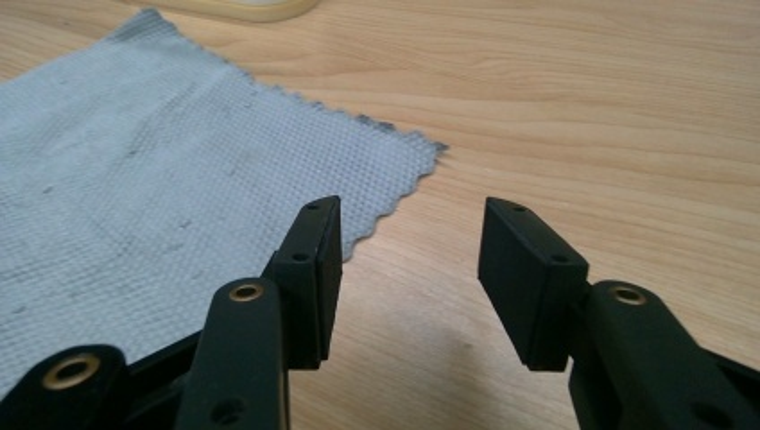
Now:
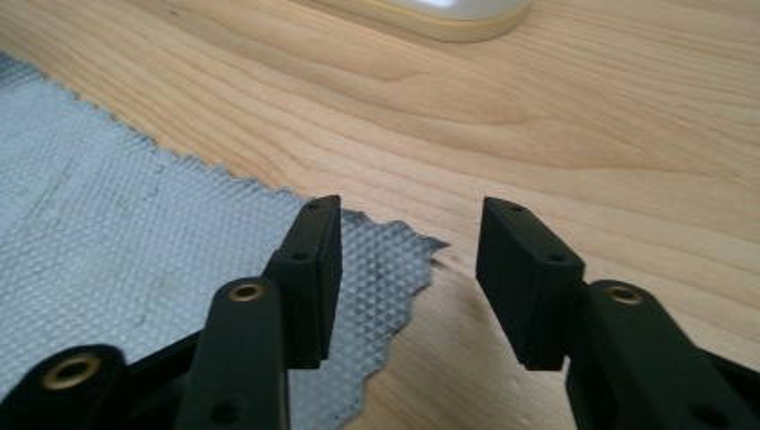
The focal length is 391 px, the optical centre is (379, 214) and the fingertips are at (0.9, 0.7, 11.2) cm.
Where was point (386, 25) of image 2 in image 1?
[220, 17]
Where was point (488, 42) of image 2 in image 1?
[292, 20]
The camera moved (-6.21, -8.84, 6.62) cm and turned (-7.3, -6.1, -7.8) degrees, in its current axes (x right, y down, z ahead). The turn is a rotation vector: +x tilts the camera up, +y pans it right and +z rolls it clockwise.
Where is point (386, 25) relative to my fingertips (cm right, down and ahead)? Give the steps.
Match in image 1: (220, 17)
Lens distortion: small
With the camera's turn undone = (220, 17) rotated by (7.3, 6.1, 7.8) degrees = (289, -60)
Shift in x = 289 − 386 = -97 px
Pixels from centre = 289 − 379 = -90 px
Depth = (focal length × move right − pixels from centre × move ahead) / shift = (391 × (-6.21) − (-90) × 6.62) / (-97) = (-2428.11 − (-595.8)) / (-97) = -1832.31 / (-97) = 18.9 cm
Right of the camera = (x − centre x) × depth / focal length = (386 − 379) × 18.9 / 391 = 0.3 cm
Down from the camera = (y − centre y) × depth / focal length = (25 − 214) × 18.9 / 391 = -9.1 cm
Offset = (right, down, depth) − fingertips = (0.3, -9.1, 18.9) − (0.9, 0.7, 11.2) = (-0.6, -9.8, 7.7) cm
Would the fingertips close on that exact spot? no
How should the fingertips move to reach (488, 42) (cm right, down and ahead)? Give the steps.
Match in image 1: (292, 20)
Lens distortion: small
With the camera's turn undone = (292, 20) rotated by (7.3, 6.1, 7.8) degrees = (362, -51)
Shift in x = 362 − 488 = -126 px
Pixels from centre = 362 − 379 = -17 px
Depth = (focal length × move right − pixels from centre × move ahead) / shift = (391 × (-6.21) − (-17) × 6.62) / (-126) = (-2428.11 − (-112.54)) / (-126) = -2315.57 / (-126) = 18.4 cm
Right of the camera = (x − centre x) × depth / focal length = (488 − 379) × 18.4 / 391 = 5.1 cm
Down from the camera = (y − centre y) × depth / focal length = (42 − 214) × 18.4 / 391 = -8.1 cm
Offset = (right, down, depth) − fingertips = (5.1, -8.1, 18.4) − (0.9, 0.7, 11.2) = (4.2, -8.8, 7.2) cm
Would the fingertips close on that exact spot? no
